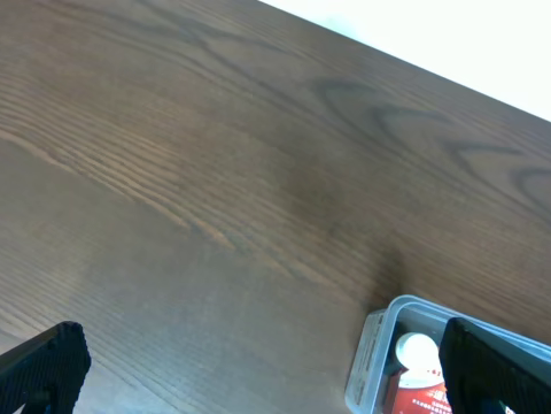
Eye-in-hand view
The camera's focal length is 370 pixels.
[request] Which has the lower depth value, the surface at (x=74, y=347) or the surface at (x=94, y=391)? Format: JSON
[reply] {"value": "surface at (x=74, y=347)"}
[request] Which one is more in the foreground, the surface at (x=318, y=61) or the surface at (x=261, y=283)? Format: JSON
[reply] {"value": "surface at (x=261, y=283)"}
[request] Estimate depth: the surface at (x=338, y=114). Give it in inches. Format: JSON
[reply] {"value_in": 20.1}
[request] Of the surface at (x=497, y=266) and the surface at (x=390, y=352), which lies nearer to the camera? Format: JSON
[reply] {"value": "surface at (x=390, y=352)"}
